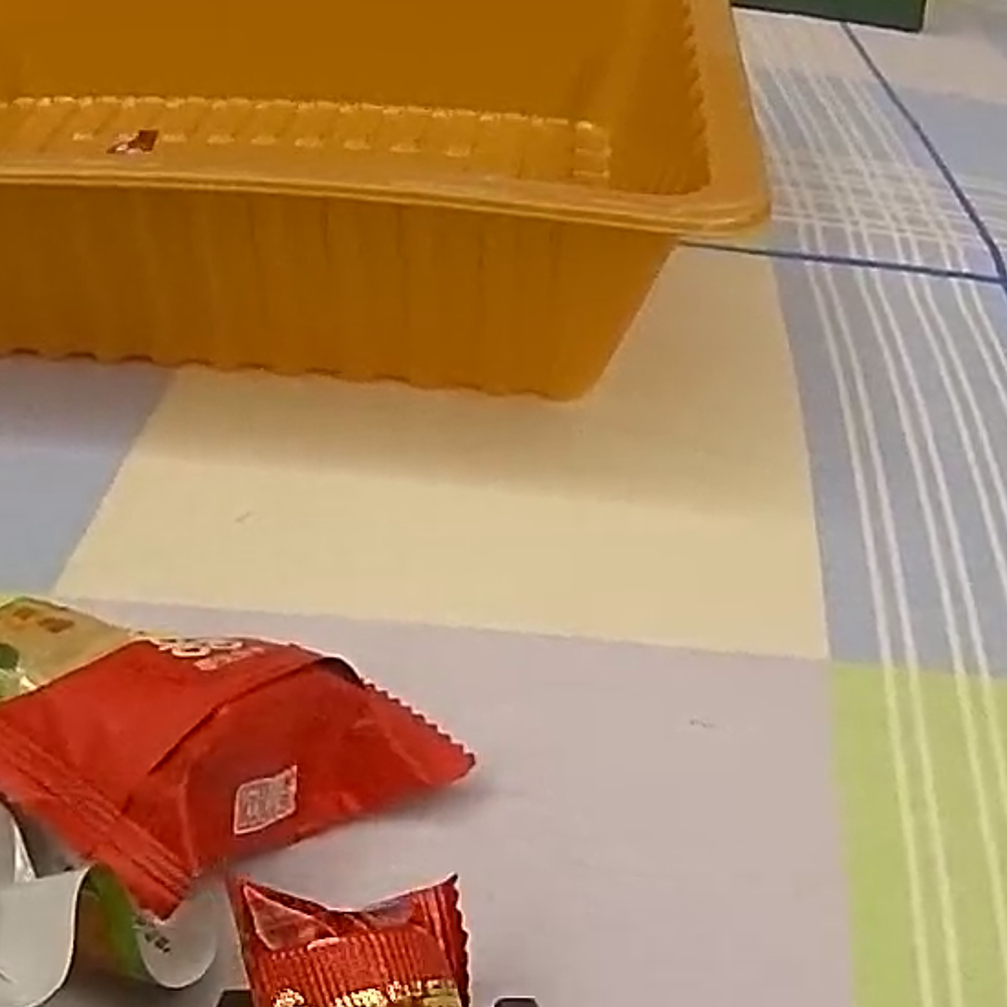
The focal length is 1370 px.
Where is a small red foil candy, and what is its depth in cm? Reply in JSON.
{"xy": [173, 753], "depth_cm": 18.8}
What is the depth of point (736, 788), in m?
0.222
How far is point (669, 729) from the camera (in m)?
0.232
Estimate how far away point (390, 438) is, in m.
0.293
